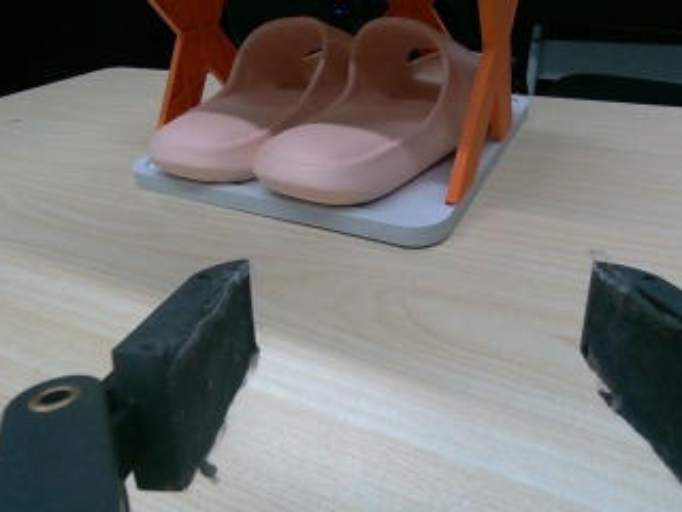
Is pixel (674, 393) more distant from the camera than 50 millimetres? (yes/no) Answer: yes
Is pixel (186, 163) less than 400 millimetres away from where the picture was taken? (yes/no) Answer: yes
Which of pixel (646, 180) and pixel (69, 389) is at the front, depth-wise? Answer: pixel (69, 389)
Is pixel (297, 329) less than 510 millimetres out from the lens? (yes/no) Answer: yes
Estimate depth: pixel (576, 48). (Unit: mm) Leave out the unit. Answer: 1684
Looking at this photo, what's the depth of pixel (126, 406) in mm? Leave out the unit. Answer: 66
Estimate the true distance between pixel (126, 406) and pixel (186, 163). (Unit: mm) Leave out the unit. Answer: 254
